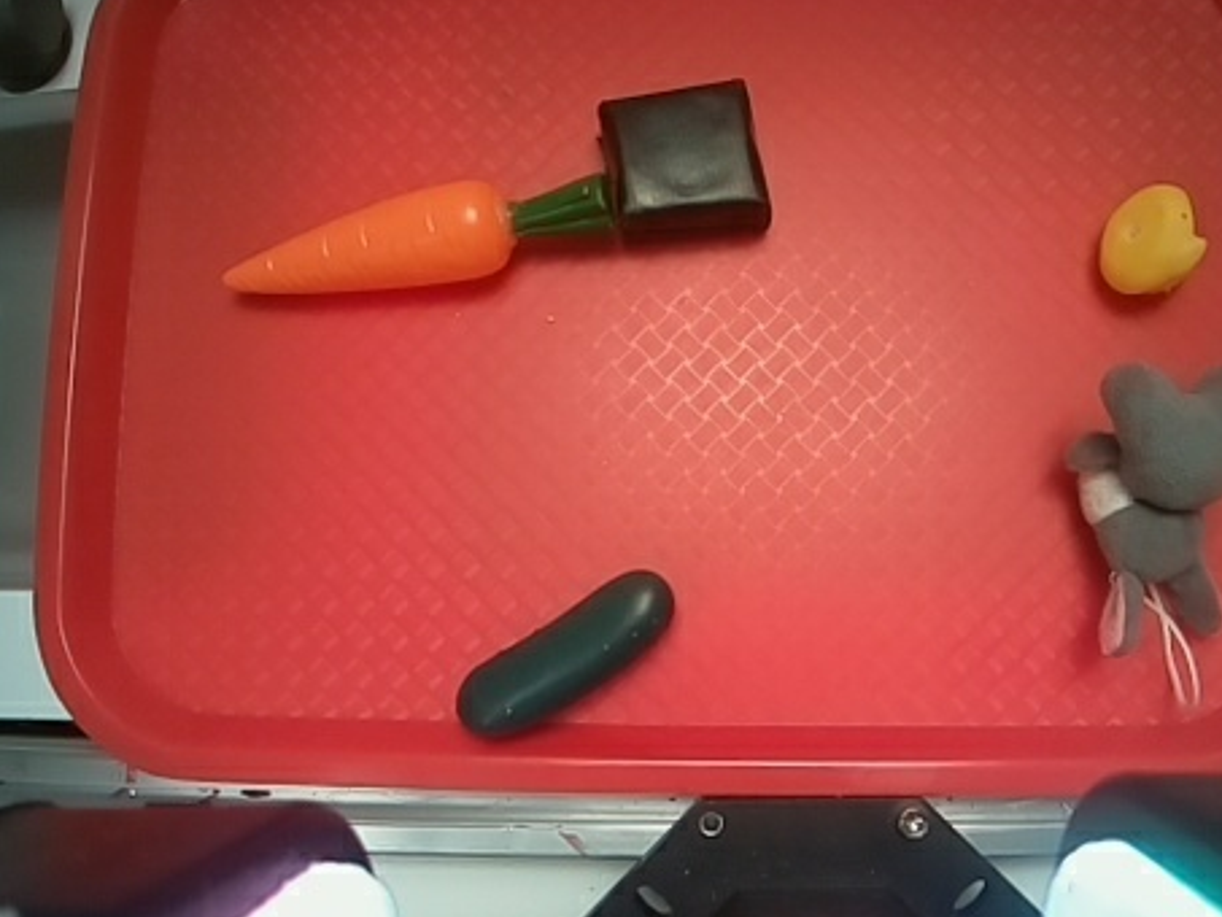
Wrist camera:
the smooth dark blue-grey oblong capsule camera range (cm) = 27.6
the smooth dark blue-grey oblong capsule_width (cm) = 2.4
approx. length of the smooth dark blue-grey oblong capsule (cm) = 7.7
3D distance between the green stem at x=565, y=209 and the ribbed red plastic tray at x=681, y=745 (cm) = 17.9
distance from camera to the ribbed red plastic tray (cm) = 28.3
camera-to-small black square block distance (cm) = 28.8
